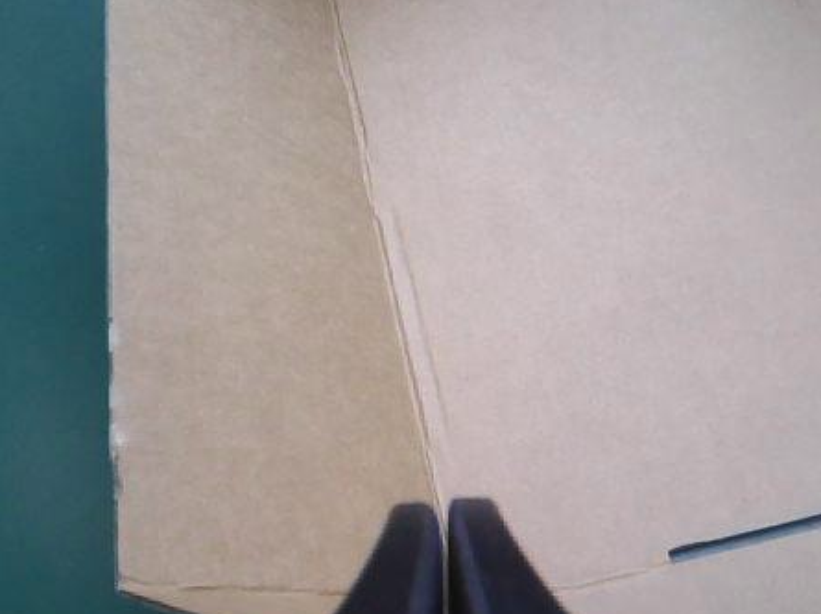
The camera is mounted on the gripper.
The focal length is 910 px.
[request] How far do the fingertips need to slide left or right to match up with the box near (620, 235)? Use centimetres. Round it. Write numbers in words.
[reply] Right seven centimetres.
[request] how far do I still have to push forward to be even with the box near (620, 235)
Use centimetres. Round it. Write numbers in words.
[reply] Twenty centimetres.
